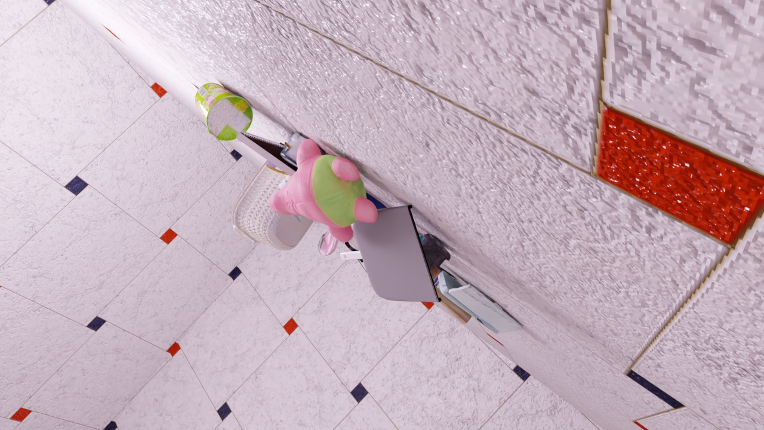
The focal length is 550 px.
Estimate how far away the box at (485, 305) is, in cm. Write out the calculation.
Edges: (438, 275), (513, 331)
Real span ≈ 21.3 cm
Span in pixels = √((513 − 438)² + (331 − 275)²) = 94 px
Distance = focal length × real span / span in pixels = 550 × 21.3 / 94 = 124.6 cm
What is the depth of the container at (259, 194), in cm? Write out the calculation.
Edges: (244, 191), (306, 232)
Real span ≈ 19.4 cm
Span in pixels = √((306 − 244)² + (232 − 191)²) = 74 px
Distance = focal length × real span / span in pixels = 550 × 19.4 / 74 = 144.2 cm
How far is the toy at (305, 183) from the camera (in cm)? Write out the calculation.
Edges: (290, 175), (375, 220)
Real span ≈ 16.5 cm
Span in pixels = √((375 − 290)² + (220 − 175)²) = 96 px
Distance = focal length × real span / span in pixels = 550 × 16.5 / 96 = 94.5 cm
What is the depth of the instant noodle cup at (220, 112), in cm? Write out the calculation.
Edges: (219, 84), (219, 140)
Real span ≈ 11.6 cm
Span in pixels = 140 − 84 = 56 px
Distance = focal length × real span / span in pixels = 550 × 11.6 / 56 = 113.9 cm
